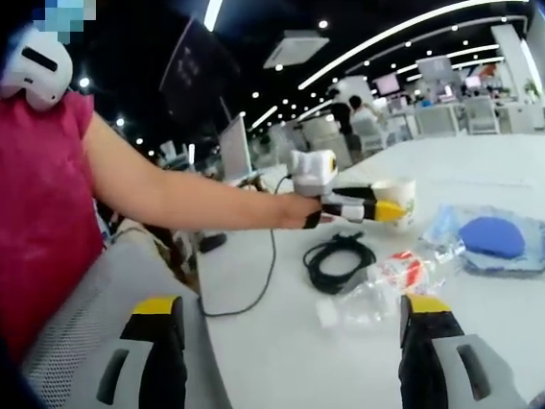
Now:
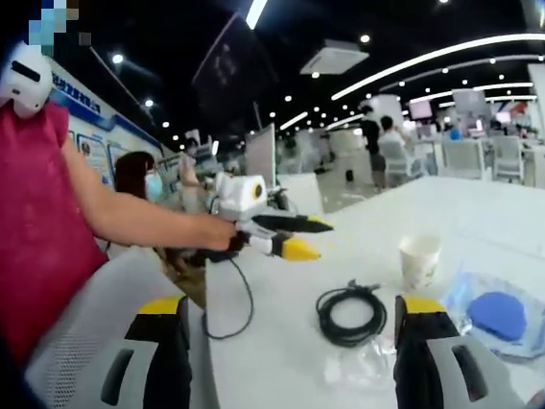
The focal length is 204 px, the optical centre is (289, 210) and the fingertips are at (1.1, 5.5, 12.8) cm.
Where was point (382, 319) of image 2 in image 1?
[371, 261]
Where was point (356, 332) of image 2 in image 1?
[345, 278]
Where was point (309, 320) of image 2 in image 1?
[299, 276]
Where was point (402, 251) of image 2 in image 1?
[376, 190]
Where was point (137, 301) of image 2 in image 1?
[135, 295]
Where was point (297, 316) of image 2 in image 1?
[288, 275]
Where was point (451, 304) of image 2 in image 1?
[437, 234]
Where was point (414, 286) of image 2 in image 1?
[397, 224]
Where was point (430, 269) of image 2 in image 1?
[408, 203]
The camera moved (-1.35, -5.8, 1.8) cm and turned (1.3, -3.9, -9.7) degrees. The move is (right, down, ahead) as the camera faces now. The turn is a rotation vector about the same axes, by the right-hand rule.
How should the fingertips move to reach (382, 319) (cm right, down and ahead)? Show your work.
In image 1: (371, 261)
Lens distortion: too large to triangulate
Depth ≈ 23.9 cm
Right of the camera ≈ 13.3 cm
Down from the camera ≈ 15.7 cm
Offset = (right, down, depth) - fingertips = (13.3, 15.7, 23.9) - (1.1, 5.5, 12.8) = (12.2, 10.2, 11.1) cm
Is that point where the fingertips would close? no
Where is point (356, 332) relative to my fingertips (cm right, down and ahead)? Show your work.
In image 1: (345, 278)
Lens distortion: too large to triangulate
Depth ≈ 23.1 cm
Right of the camera ≈ 9.1 cm
Down from the camera ≈ 16.7 cm
Offset = (right, down, depth) - fingertips = (9.1, 16.7, 23.1) - (1.1, 5.5, 12.8) = (8.0, 11.2, 10.3) cm
Is that point where the fingertips would close? no
